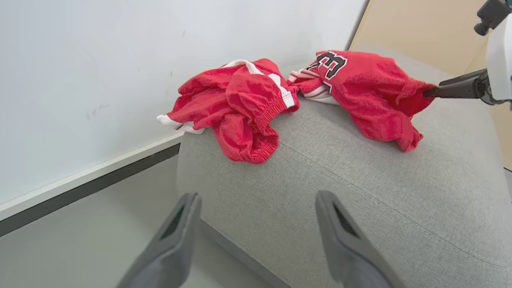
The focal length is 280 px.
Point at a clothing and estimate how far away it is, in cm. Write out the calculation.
Position in the image: (356, 80)
Edges: (350, 115), (387, 57)
Size in pixels = √((387 − 350)² + (115 − 57)²) = 69 px
Actual size ≈ 10.0 cm
Distance = focal length × actual size ÷ size in pixels = 280 × 10.0 ÷ 69 = 40.6 cm
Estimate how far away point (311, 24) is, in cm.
117.0
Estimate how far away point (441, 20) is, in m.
1.30
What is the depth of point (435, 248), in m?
0.36
